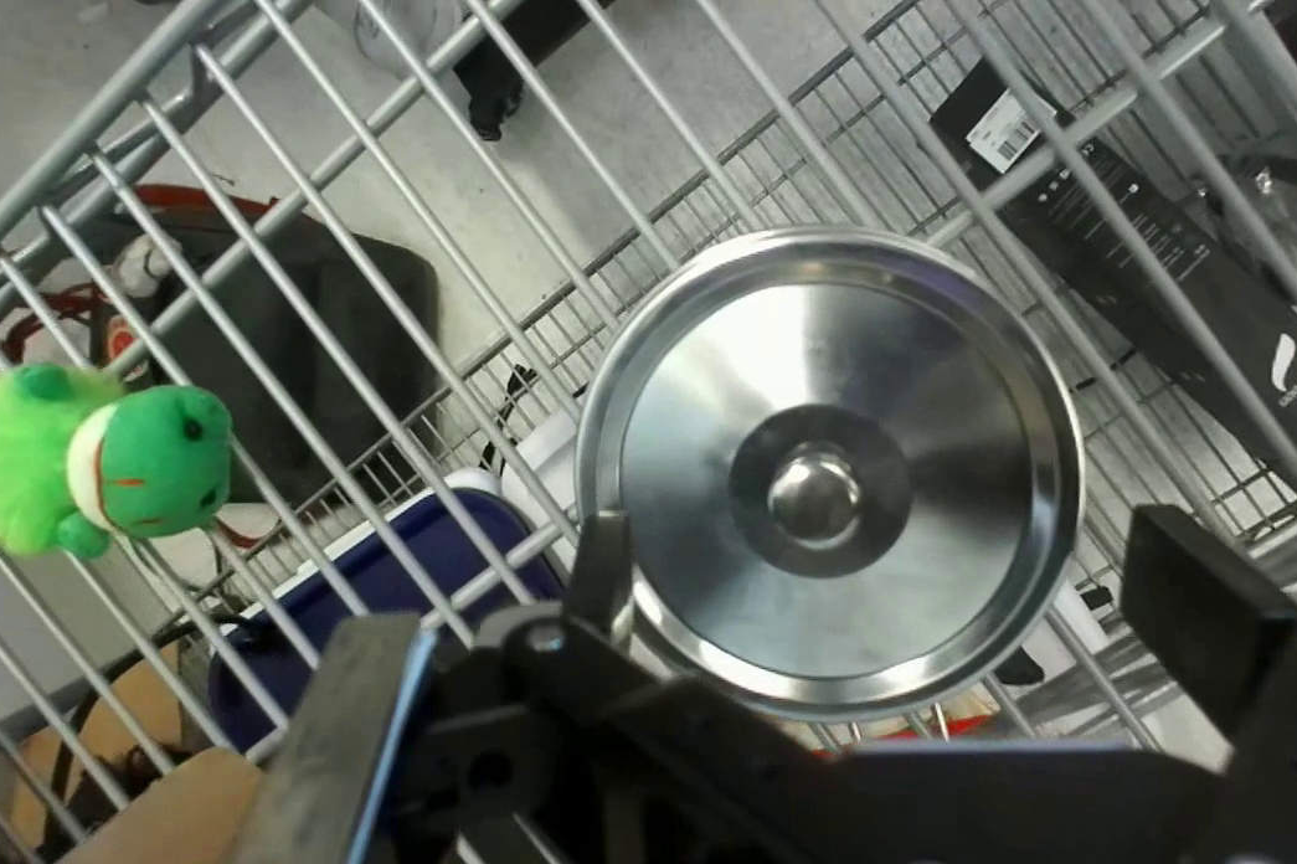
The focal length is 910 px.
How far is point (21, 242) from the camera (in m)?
0.253
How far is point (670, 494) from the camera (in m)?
0.196
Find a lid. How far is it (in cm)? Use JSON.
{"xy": [719, 548], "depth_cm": 19.7}
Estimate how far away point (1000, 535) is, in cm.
18.8
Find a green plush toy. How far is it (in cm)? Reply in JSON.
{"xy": [99, 461], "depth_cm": 21.3}
